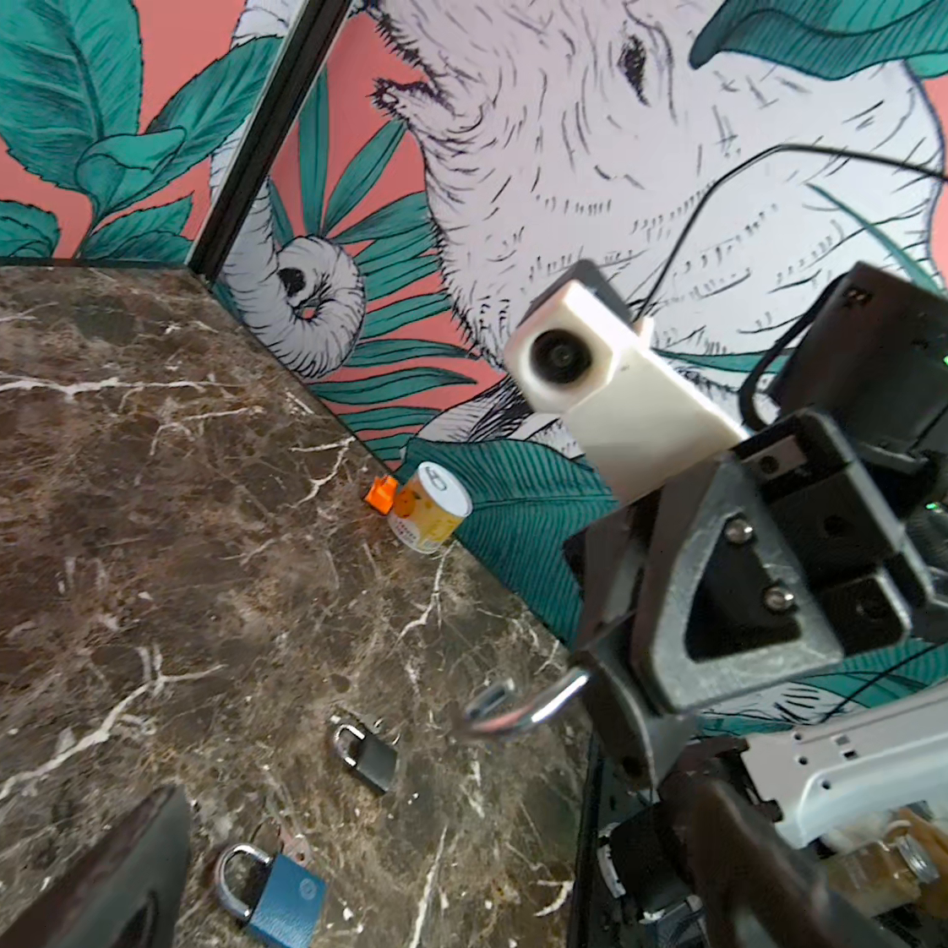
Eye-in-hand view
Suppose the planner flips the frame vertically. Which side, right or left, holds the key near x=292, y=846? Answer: left
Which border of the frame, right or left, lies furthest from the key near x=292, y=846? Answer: right
